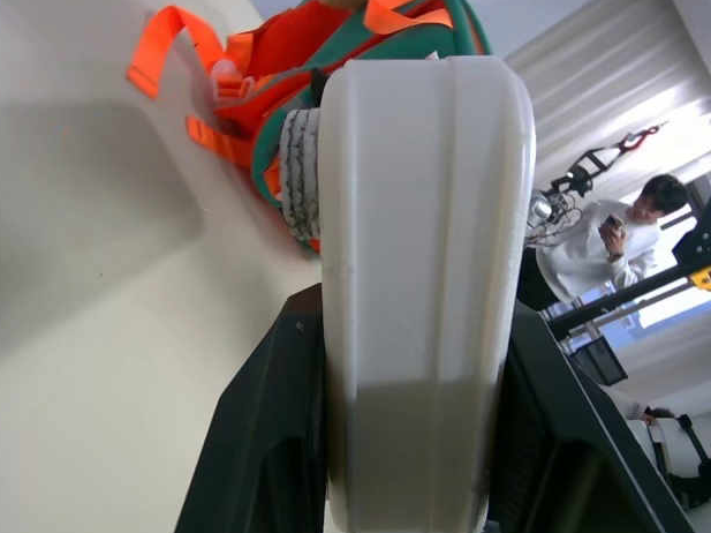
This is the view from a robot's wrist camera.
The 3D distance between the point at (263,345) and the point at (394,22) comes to 33 centimeters.
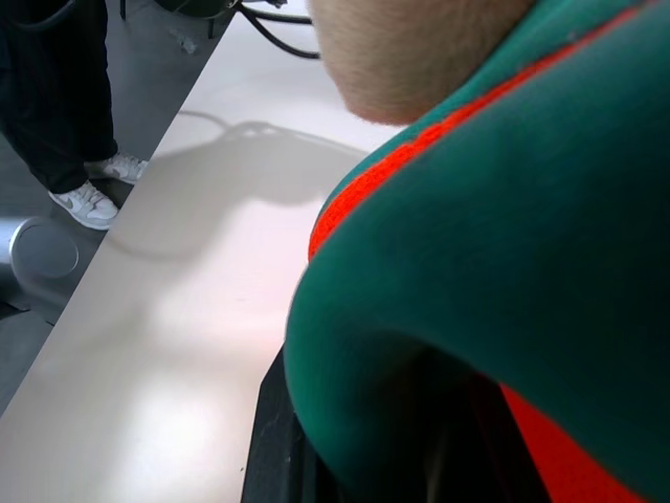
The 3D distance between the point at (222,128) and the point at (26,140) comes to 74 centimeters.
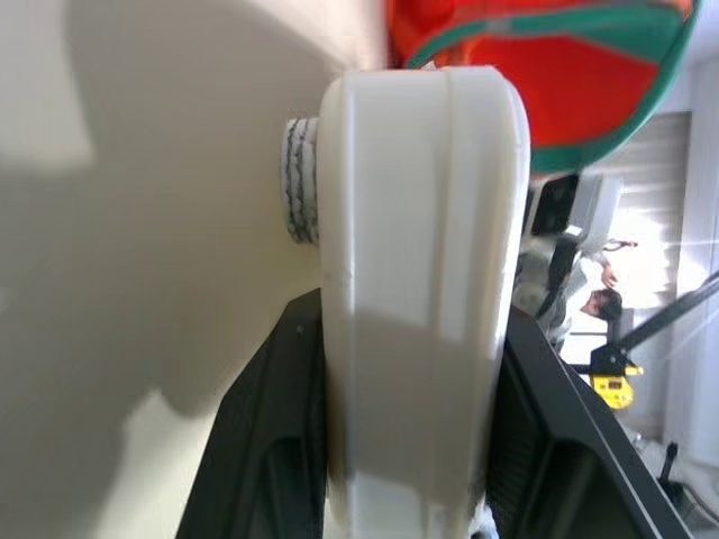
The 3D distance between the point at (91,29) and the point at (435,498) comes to 10 centimeters.
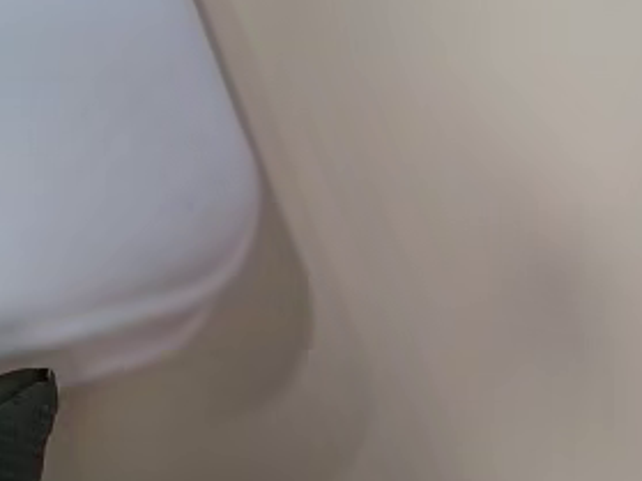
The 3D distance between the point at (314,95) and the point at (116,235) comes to 6 centimeters.
